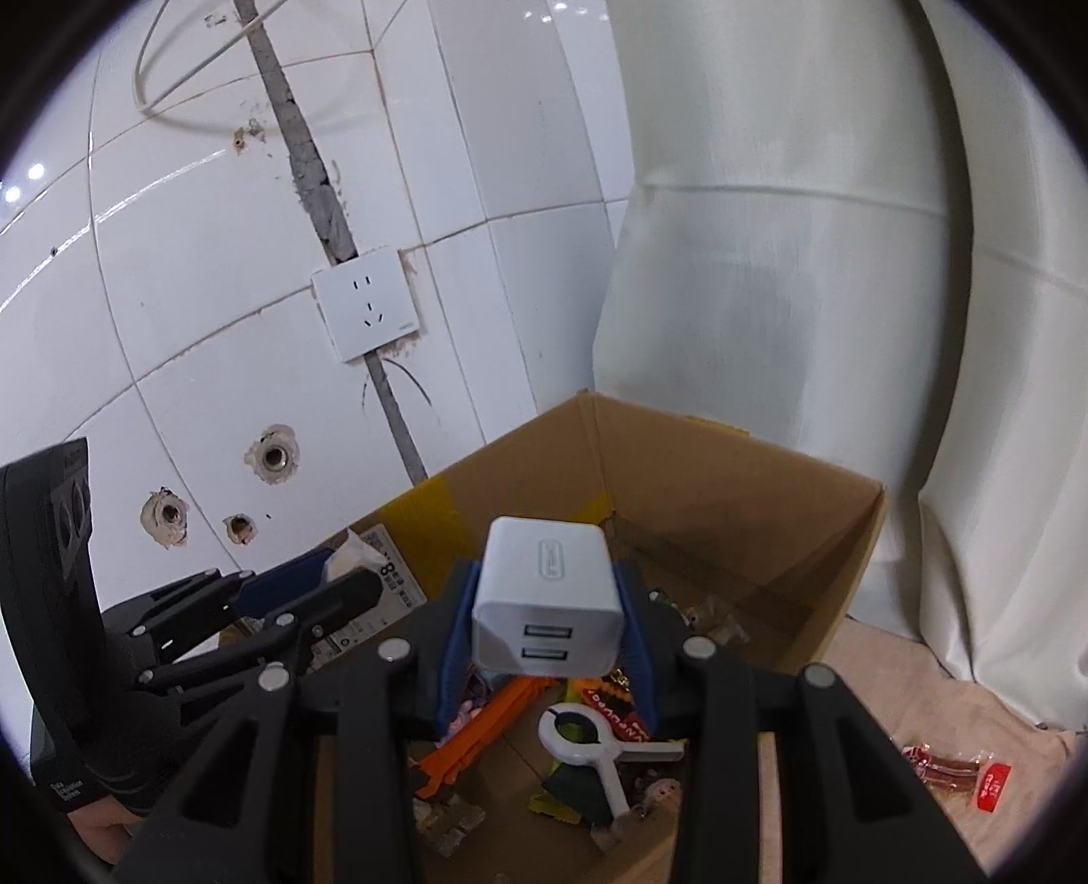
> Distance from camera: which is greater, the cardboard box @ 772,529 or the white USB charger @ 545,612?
The cardboard box
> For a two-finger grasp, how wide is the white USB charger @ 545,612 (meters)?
0.036 meters
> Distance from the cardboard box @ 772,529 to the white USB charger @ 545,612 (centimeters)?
19.7 centimeters
